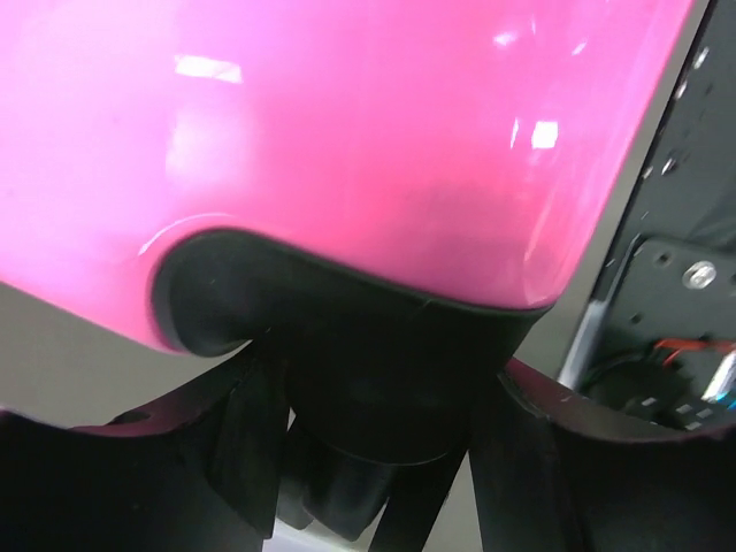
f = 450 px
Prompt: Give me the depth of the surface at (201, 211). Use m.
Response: 0.098 m

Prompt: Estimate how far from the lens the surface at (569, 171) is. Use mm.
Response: 83 mm

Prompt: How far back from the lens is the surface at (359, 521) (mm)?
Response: 131 mm

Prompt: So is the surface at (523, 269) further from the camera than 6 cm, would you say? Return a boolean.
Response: true

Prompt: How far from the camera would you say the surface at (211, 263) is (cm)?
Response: 10.3 cm

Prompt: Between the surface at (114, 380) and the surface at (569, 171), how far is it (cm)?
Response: 45.4 cm

